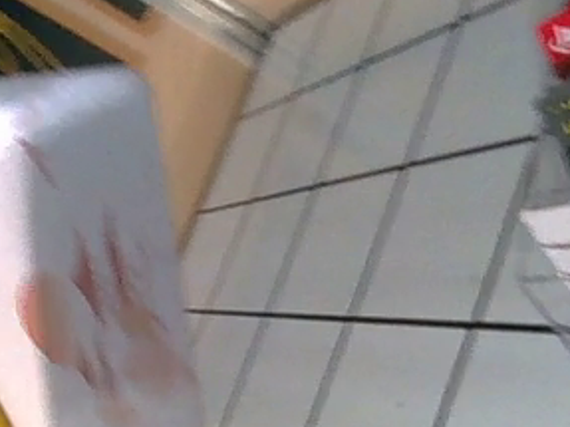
Query: Distance between the spot at 368,70 and the spot at 362,241 please
Give it in inches. Use a full sentence.
Result: From the spot at 368,70 to the spot at 362,241 it is 6.2 inches.
Query: What's the front-to-back distance from the spot at 336,251 to the spot at 261,205, relative to the camera? Give it in inches. Use a full sentence.
Result: Compared with the spot at 336,251, the spot at 261,205 is farther from the lens by 5.2 inches.
Query: What's the camera's distance to the spot at 368,70? Give it in inches. Use a full sentence.
Result: The spot at 368,70 lies at roughly 23.5 inches from the camera.
